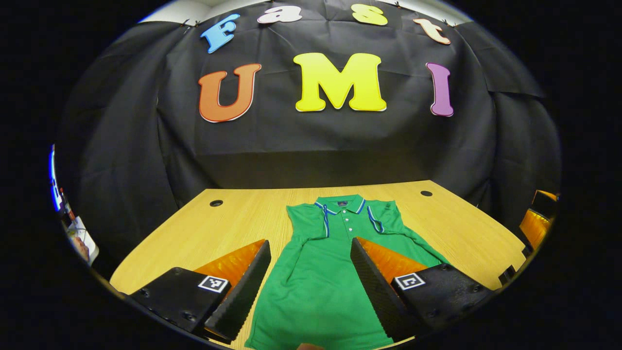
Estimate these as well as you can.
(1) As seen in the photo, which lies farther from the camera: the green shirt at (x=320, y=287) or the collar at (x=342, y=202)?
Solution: That would be the collar.
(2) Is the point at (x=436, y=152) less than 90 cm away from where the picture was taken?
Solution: Yes
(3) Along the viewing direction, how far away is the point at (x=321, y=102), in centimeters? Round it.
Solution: Maybe 52 cm.
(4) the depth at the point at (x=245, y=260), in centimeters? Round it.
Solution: Estimated at 9 cm.
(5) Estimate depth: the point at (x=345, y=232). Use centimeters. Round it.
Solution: The camera is 39 cm from the point at (x=345, y=232).
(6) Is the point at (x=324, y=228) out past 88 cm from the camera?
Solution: No
